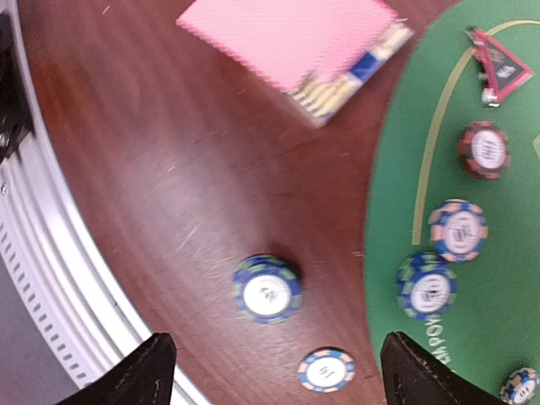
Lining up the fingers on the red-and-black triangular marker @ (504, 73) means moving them 0.17 meters right and 0.11 meters up.
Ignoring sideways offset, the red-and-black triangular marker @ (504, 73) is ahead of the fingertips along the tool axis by 0.12 meters.
